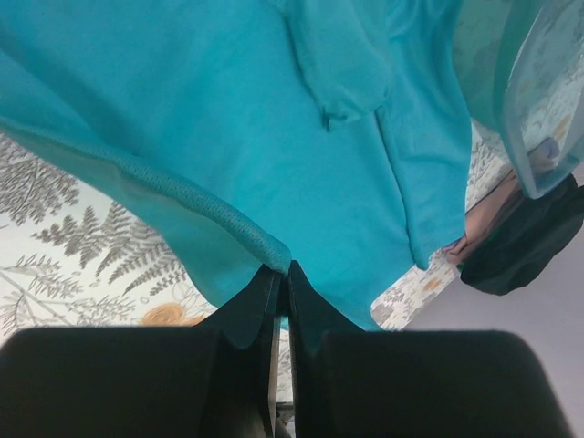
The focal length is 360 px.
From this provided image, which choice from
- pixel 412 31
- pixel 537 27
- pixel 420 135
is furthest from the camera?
pixel 420 135

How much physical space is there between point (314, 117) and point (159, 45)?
0.398 feet

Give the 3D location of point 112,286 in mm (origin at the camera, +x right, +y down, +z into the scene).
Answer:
(-122, 45, 251)

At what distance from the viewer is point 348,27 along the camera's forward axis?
201 mm

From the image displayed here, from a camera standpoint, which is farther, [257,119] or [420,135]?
[420,135]

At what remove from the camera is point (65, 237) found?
0.683ft

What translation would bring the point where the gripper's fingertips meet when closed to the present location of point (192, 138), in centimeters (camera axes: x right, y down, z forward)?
(-5.3, -6.8, 6.4)

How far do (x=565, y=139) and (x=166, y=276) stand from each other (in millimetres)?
722

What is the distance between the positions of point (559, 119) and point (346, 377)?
70.3cm

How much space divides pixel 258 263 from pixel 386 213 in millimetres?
299

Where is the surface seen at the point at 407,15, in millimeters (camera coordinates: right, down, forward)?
(83, -141, 241)

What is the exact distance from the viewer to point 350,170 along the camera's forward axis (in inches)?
12.77

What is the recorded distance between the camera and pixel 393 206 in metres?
0.413

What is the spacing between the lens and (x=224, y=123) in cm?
21.9

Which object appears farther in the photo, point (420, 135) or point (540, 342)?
point (540, 342)

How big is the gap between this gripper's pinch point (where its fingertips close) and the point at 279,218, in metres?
0.161

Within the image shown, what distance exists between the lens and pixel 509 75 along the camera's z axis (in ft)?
0.711

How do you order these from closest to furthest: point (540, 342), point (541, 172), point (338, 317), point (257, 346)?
point (257, 346)
point (338, 317)
point (541, 172)
point (540, 342)

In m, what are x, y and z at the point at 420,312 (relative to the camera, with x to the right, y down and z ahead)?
(0.308, 0.205, 0.811)

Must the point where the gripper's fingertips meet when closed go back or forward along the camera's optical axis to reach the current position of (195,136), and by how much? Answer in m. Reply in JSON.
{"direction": "forward", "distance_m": 0.064}

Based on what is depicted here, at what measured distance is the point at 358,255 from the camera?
44.1 cm

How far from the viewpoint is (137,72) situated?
172mm

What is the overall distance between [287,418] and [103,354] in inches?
27.94

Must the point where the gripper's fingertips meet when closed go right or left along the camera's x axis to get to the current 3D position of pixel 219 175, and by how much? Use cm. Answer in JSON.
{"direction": "left", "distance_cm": 4.2}

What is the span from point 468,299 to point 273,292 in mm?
818

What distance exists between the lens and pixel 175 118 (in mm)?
199

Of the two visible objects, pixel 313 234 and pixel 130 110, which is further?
pixel 313 234
